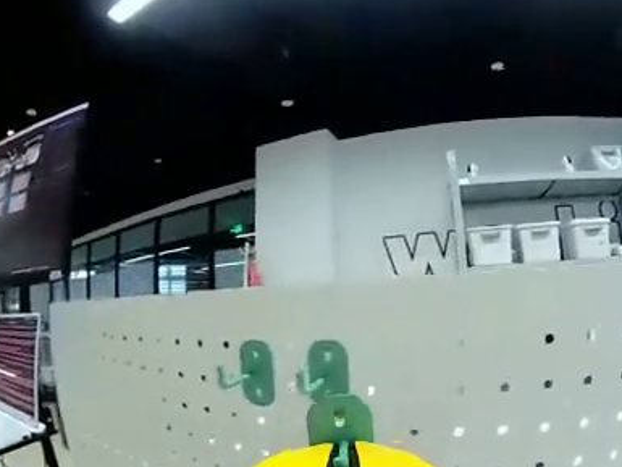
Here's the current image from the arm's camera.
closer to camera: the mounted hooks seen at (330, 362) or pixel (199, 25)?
The mounted hooks seen at (330, 362)

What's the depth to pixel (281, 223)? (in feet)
9.5 ft

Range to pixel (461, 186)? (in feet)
6.6 ft

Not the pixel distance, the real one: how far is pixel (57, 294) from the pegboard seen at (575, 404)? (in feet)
20.0 ft

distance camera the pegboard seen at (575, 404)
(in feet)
0.4 ft

